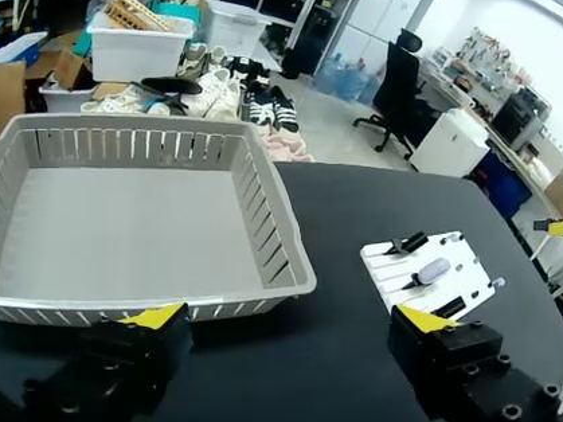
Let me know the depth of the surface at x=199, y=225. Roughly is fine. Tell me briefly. That's 33 centimeters.
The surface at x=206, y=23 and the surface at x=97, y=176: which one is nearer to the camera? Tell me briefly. The surface at x=97, y=176 is the nearer one.
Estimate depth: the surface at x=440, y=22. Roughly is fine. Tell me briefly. 269 centimeters or so.
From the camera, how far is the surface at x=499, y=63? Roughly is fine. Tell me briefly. I'd say 231 centimeters.
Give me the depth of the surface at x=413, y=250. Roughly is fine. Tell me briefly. I'd estimate 40 centimeters.
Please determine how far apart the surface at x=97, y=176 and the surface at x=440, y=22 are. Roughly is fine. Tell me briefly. Looks like 411 centimeters.
